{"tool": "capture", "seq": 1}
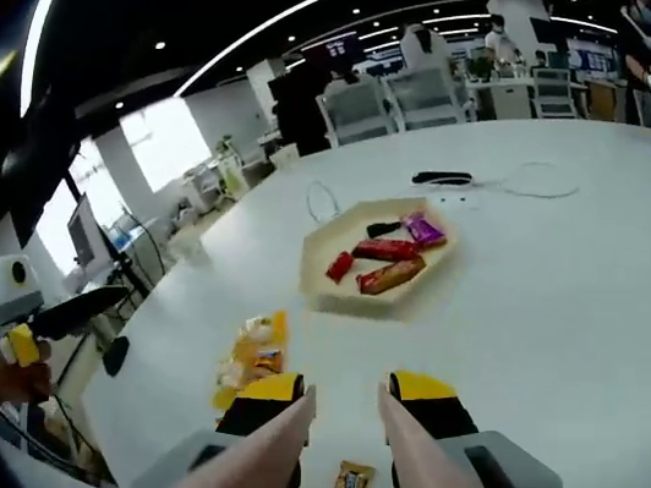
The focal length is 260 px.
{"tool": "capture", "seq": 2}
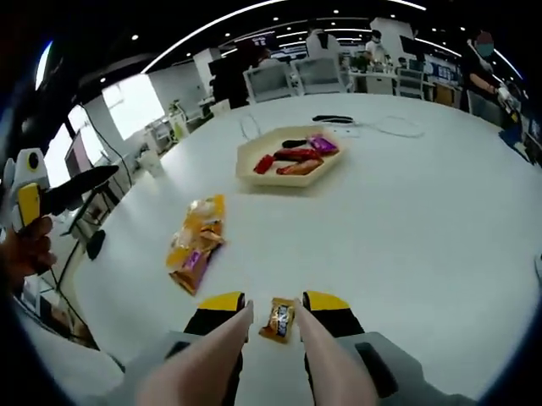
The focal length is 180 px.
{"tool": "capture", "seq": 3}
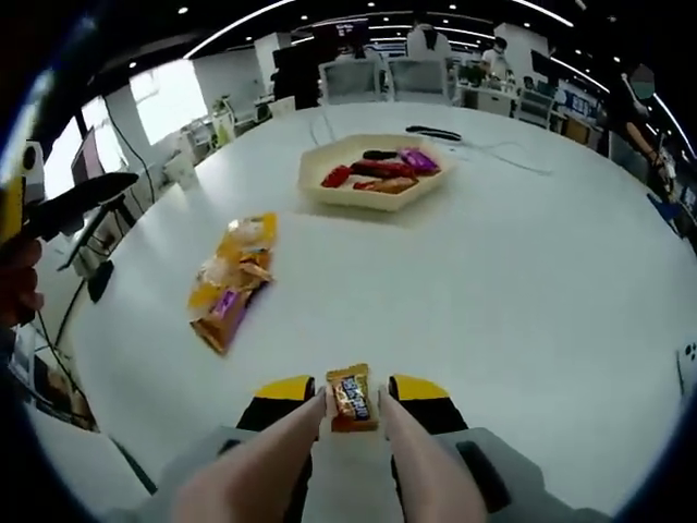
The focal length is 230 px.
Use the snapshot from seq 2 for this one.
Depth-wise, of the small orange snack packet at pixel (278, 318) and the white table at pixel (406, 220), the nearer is the small orange snack packet.
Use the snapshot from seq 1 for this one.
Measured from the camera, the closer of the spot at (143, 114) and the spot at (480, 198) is the spot at (480, 198).
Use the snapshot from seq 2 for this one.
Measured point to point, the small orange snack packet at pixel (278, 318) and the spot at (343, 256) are 90 millimeters apart.
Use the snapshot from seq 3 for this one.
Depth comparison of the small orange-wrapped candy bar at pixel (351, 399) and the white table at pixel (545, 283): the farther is the white table.
